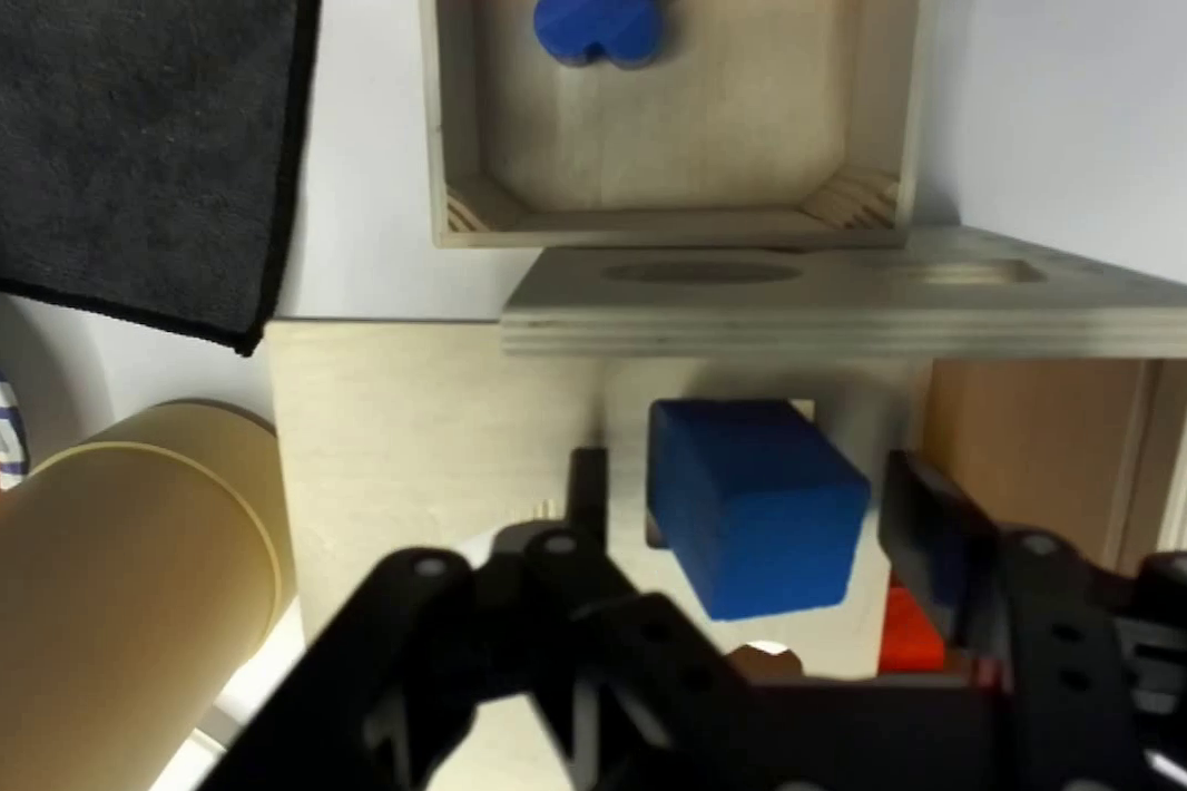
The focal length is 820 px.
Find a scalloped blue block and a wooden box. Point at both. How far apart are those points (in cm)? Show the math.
Scalloped blue block: at (618, 37), depth ≈ 22.7 cm
Wooden box: at (743, 143), depth ≈ 27.4 cm
Gap in the image plane ≈ 4.6 cm
Depth gap = 27.4 - 22.7 = 4.7 cm
Total distance = √(gap in the image plane² + depth gap²) = √(4.6² + 4.7²) = 6.6 cm
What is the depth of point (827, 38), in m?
0.261
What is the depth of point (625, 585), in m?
0.113
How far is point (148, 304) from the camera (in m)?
0.297
